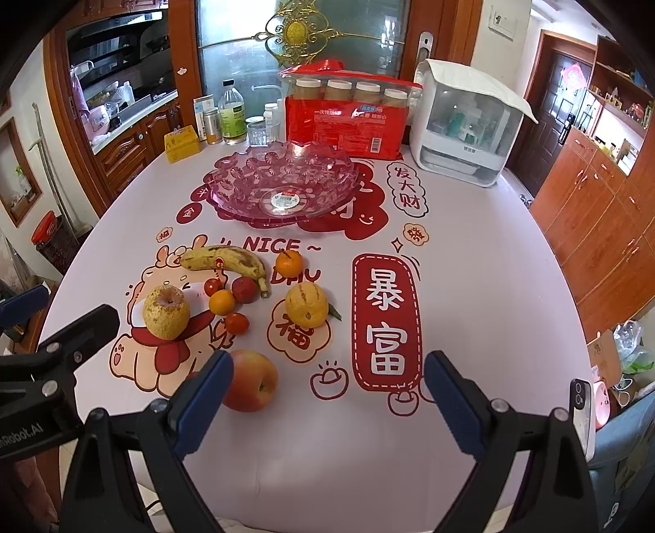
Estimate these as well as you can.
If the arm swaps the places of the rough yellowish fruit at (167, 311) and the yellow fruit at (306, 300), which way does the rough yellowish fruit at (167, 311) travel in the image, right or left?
right
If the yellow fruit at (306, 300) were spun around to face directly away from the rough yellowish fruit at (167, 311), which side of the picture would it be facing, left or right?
right
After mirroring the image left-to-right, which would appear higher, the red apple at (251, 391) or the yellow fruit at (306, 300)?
the yellow fruit
